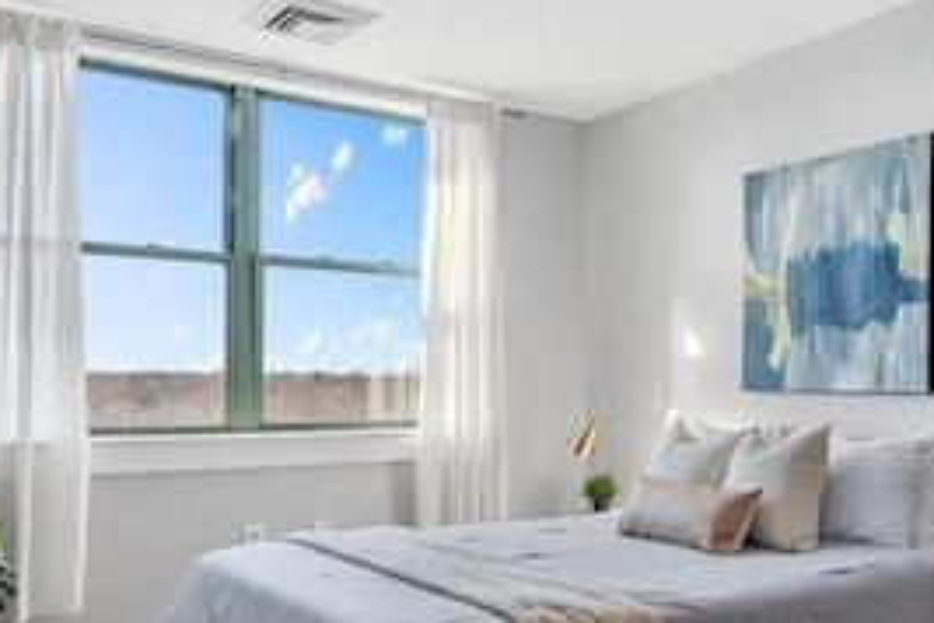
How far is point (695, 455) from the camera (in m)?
3.713
